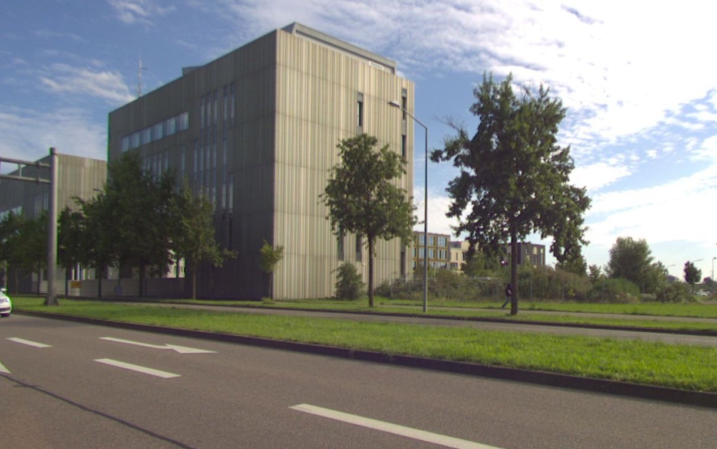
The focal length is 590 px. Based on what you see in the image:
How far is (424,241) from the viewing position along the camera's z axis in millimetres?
30220

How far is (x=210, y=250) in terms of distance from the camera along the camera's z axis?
50.2 m

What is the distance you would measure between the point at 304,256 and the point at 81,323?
34134 millimetres

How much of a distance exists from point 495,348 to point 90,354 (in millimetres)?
8198

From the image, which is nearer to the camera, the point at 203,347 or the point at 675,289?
the point at 203,347

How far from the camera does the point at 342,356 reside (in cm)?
1074

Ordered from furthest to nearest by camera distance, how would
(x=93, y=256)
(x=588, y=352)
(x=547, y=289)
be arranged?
(x=93, y=256) → (x=547, y=289) → (x=588, y=352)

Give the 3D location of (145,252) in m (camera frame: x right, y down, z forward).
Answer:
(-18.22, 2.38, 53.14)

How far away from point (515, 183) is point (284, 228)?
107 ft

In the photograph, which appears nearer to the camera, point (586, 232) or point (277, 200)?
point (586, 232)

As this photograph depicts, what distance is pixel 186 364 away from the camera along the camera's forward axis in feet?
34.5

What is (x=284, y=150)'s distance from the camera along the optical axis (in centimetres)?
5410

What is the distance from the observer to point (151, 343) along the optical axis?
14288mm

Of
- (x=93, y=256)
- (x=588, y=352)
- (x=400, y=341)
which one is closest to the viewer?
(x=588, y=352)

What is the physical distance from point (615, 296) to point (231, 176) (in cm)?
3793

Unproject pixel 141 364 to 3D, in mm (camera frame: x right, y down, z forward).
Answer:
(-3812, 2418, 10781)

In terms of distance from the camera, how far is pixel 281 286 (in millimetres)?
52762

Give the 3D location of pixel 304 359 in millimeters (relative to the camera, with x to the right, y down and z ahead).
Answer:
(-992, 2429, 10965)

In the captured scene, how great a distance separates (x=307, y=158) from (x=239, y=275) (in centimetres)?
1232

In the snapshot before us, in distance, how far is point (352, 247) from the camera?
58.6 m

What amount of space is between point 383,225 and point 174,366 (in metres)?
21.0

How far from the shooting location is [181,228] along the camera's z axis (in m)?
48.2
